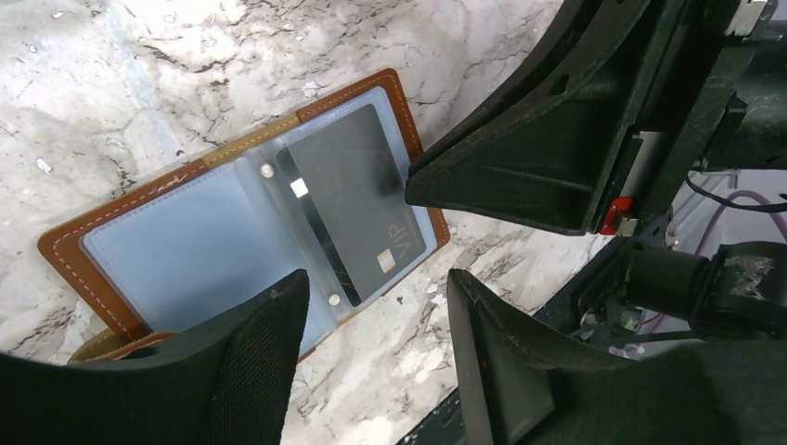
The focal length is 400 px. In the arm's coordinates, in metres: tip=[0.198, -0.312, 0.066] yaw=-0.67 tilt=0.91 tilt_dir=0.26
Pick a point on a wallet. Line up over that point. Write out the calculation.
Wallet: pixel (282, 204)
Spot straight below the gripper: (319, 252)
Error right in the picture ≈ -0.016 m
Error up in the picture ≈ 0.024 m
Picture right, in the arm's axes = (cos(yaw), sin(yaw)) = (cos(-0.67), sin(-0.67)) = (0.784, -0.621)
Picture up, in the arm's axes = (-sin(yaw), cos(yaw)) = (0.621, 0.784)
Move = error right * picture right + error up * picture up = -0.016 * (0.784, -0.621) + 0.024 * (0.621, 0.784) = (0.002, 0.029) m
Target = tip + move = (0.198, -0.312) + (0.002, 0.029) = (0.200, -0.283) m
Length of the move = sqrt(0.002^2 + 0.029^2) = 0.029 m
Lined up to begin with (within 0.02 m)? 0.029 >= 0.02, so no
